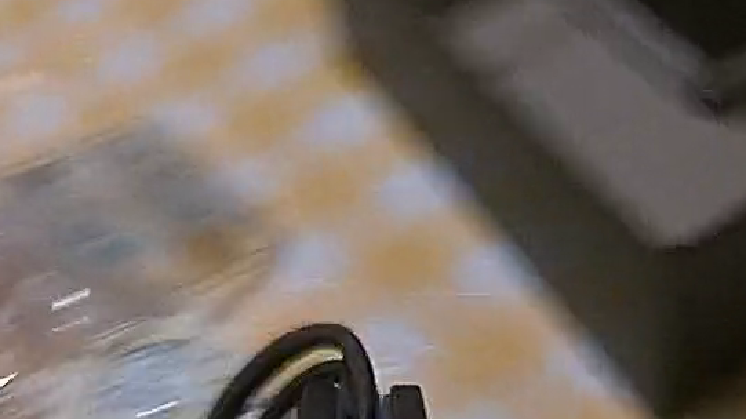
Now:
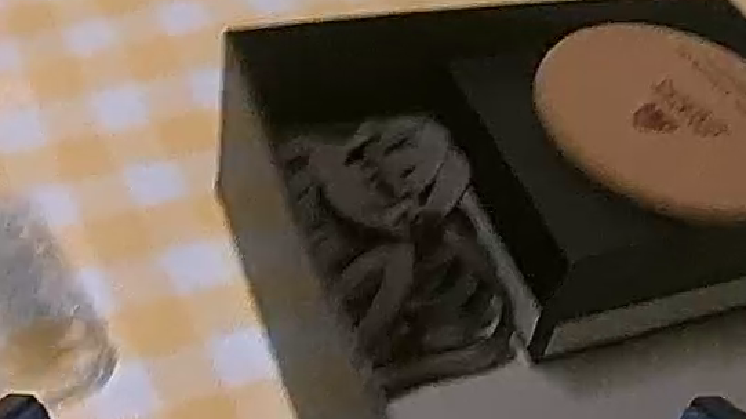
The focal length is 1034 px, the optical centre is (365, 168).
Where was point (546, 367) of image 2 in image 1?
[730, 115]
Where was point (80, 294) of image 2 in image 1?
[235, 187]
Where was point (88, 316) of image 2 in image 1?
[249, 204]
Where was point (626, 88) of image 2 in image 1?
out of view
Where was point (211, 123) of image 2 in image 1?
out of view
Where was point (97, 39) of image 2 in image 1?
out of view
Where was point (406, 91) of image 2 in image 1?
out of view
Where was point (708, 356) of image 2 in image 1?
out of view
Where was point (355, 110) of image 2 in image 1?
out of view
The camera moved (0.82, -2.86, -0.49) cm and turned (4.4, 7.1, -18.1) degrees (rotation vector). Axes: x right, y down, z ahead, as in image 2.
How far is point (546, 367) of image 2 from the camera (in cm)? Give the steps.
In image 1: (730, 115)
Lens distortion: too large to triangulate
Estimated depth ~ 31.8 cm
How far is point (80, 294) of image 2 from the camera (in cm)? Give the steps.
In image 1: (235, 187)
Lens distortion: too large to triangulate
Estimated depth ~ 31.1 cm
